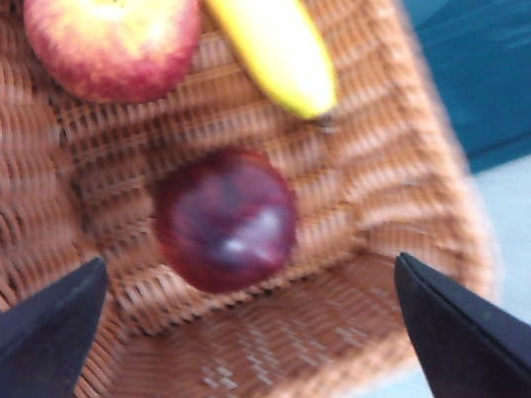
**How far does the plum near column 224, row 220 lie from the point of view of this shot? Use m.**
The plum near column 224, row 220 sits about 0.170 m away.

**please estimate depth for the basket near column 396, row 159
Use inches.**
Roughly 8.3 in.

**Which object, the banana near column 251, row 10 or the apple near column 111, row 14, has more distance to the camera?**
The banana lies farther out.

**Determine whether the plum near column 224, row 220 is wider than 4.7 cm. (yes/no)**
Yes.

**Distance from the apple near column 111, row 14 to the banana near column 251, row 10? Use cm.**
Just about 6.7 cm.

